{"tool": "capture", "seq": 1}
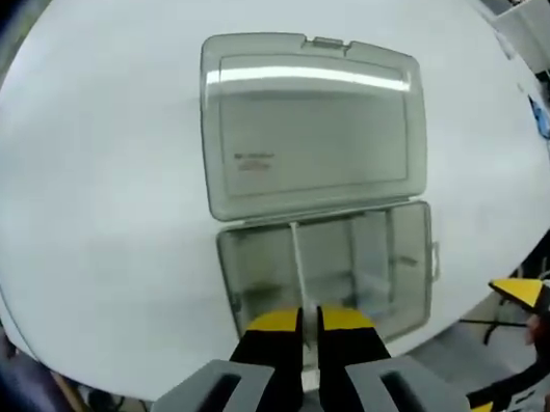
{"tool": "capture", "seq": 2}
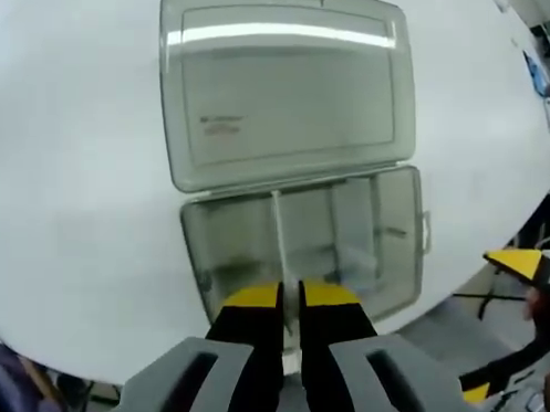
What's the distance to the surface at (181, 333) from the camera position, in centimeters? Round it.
17 cm
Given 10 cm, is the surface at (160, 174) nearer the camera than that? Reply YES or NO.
NO
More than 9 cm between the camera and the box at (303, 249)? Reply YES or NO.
YES
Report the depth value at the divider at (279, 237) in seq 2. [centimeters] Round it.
18 cm
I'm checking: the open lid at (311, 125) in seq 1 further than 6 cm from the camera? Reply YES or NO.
YES
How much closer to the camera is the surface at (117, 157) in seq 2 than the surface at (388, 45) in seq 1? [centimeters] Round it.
5 cm
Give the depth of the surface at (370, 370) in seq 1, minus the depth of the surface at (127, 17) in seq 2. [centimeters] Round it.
-8 cm
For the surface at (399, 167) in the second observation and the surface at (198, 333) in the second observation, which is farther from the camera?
The surface at (198, 333) in the second observation
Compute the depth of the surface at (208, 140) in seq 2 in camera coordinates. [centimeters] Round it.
12 cm
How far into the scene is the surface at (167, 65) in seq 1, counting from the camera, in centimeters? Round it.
17 cm
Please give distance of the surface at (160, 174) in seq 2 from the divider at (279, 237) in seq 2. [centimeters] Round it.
10 cm
